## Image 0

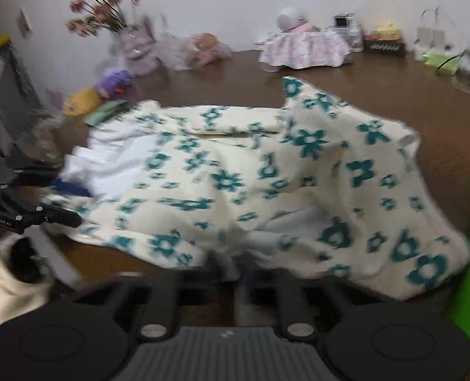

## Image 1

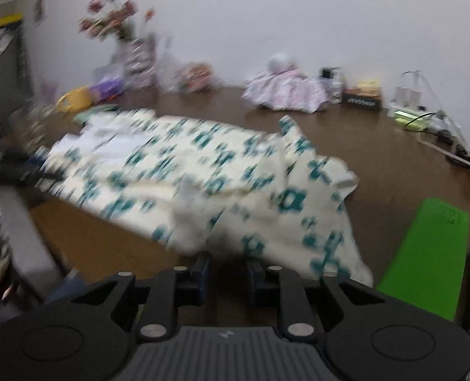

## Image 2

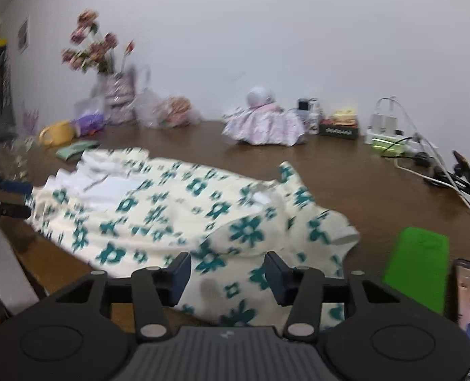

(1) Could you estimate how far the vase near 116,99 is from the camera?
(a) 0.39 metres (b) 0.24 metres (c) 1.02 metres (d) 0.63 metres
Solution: (c) 1.02 metres
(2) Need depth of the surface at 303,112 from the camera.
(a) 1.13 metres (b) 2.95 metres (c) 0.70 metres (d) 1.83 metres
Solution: (c) 0.70 metres
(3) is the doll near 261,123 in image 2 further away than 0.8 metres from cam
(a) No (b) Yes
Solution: (a) No
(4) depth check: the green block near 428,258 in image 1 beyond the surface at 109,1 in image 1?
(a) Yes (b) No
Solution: (b) No
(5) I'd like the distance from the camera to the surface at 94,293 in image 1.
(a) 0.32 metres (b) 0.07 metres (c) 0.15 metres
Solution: (b) 0.07 metres
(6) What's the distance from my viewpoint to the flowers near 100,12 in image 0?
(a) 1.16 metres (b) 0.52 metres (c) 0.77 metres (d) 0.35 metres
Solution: (c) 0.77 metres
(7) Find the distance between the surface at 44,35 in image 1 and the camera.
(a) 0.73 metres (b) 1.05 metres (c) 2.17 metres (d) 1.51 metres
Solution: (d) 1.51 metres
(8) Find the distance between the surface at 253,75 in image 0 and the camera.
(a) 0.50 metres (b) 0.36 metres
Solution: (a) 0.50 metres
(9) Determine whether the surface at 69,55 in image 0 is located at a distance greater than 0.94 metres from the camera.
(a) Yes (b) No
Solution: (a) Yes
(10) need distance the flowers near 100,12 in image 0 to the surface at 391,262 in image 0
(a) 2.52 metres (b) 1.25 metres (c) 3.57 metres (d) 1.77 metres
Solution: (b) 1.25 metres
